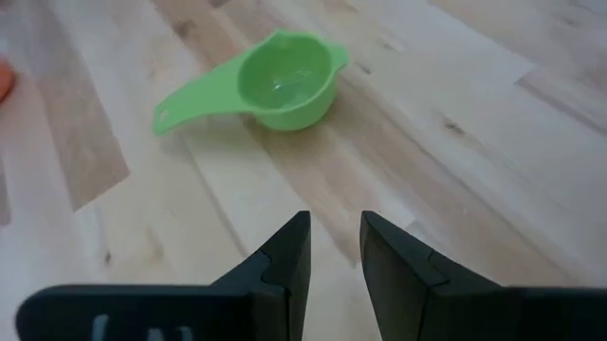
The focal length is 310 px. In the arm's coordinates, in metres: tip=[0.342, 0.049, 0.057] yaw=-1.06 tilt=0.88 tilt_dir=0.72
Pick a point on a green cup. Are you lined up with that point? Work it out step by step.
Green cup: at (283, 80)
Spot straight below the gripper: (358, 264)
Gap right in the picture ≈ -0.042 m
Gap up in the picture ≈ 0.128 m
Picture right, in the arm's axes = (cos(yaw), sin(yaw)) = (cos(-1.06), sin(-1.06)) = (0.489, -0.872)
Picture up, in the arm's axes = (-sin(yaw), cos(yaw)) = (0.872, 0.489)
Move = gap right × picture right + gap up × picture up = -0.042 × (0.489, -0.872) + 0.128 × (0.872, 0.489) = (0.091, 0.099) m
Goal = tip + move = (0.342, 0.049) + (0.091, 0.099) = (0.433, 0.148) m
Length of the move = √(0.091² + 0.099²) = 0.134 m
Lined up (within 0.02 m)? 0.134 ≥ 0.02, so no
